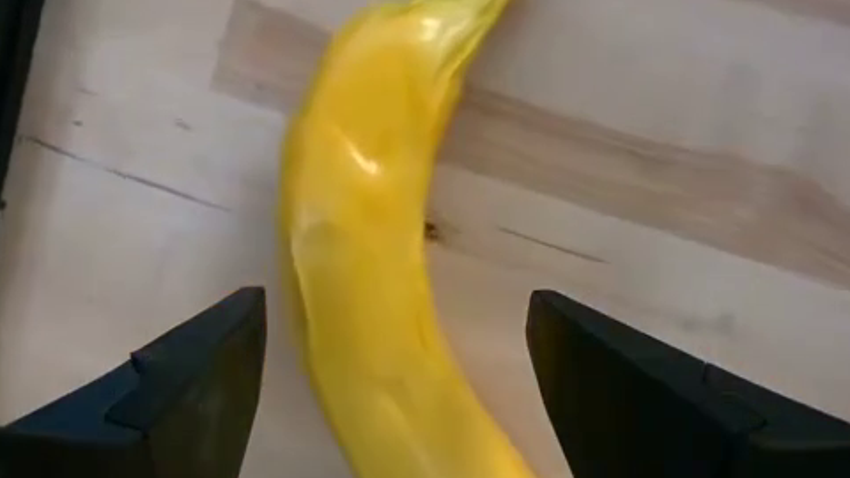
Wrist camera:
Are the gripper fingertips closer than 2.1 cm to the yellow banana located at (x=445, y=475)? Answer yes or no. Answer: No.
